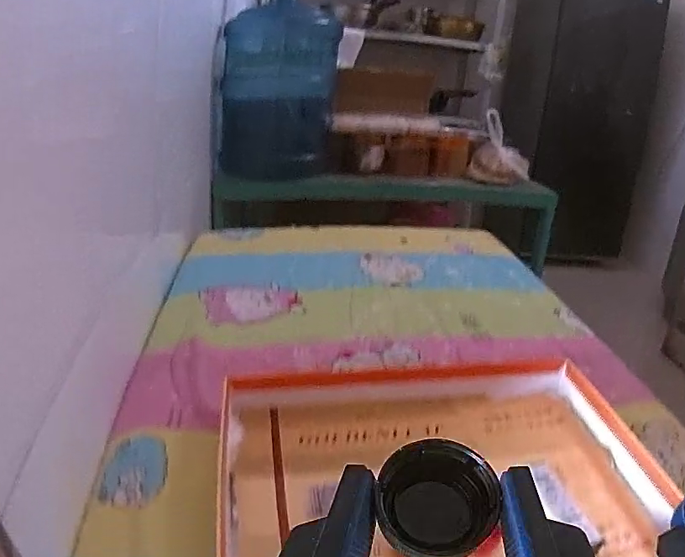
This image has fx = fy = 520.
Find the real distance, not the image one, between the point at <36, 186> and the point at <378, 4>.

around 214.8 centimetres

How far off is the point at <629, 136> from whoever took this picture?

around 205.7 centimetres

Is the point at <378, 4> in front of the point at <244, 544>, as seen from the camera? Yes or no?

no

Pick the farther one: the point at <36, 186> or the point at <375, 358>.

the point at <375, 358>

